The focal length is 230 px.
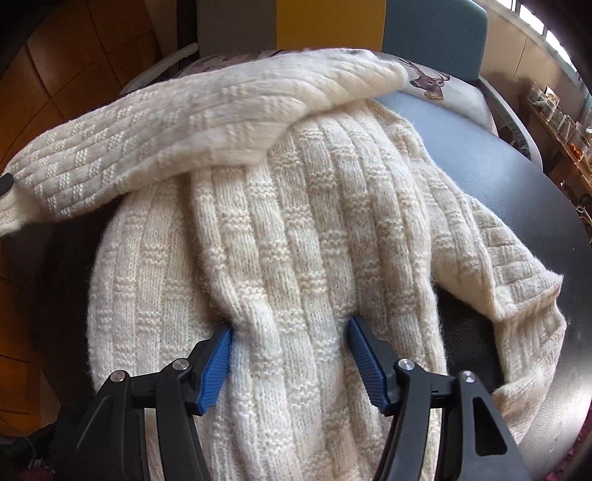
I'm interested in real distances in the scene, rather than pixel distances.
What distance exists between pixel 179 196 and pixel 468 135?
41.0cm

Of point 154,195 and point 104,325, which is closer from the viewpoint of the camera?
point 104,325

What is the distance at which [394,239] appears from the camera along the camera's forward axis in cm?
11.4

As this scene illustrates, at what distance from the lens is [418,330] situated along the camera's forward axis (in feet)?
0.358

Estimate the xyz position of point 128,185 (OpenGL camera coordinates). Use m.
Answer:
(-0.104, 0.046, -0.112)

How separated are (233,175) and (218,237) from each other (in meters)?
0.036

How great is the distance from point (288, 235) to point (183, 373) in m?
0.084

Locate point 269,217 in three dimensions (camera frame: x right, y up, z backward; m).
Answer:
(-0.012, 0.022, -0.119)

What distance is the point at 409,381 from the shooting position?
0.204 feet

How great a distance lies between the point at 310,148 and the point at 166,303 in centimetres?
12.2

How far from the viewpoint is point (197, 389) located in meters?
0.066

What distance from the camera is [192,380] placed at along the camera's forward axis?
2.74 inches

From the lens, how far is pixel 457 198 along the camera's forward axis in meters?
0.141

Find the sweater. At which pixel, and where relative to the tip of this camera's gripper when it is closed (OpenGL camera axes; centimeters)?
(303,237), offset (0.6, 4.8, 0.8)

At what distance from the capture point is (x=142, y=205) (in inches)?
4.56

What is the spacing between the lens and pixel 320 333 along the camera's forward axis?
0.375 ft
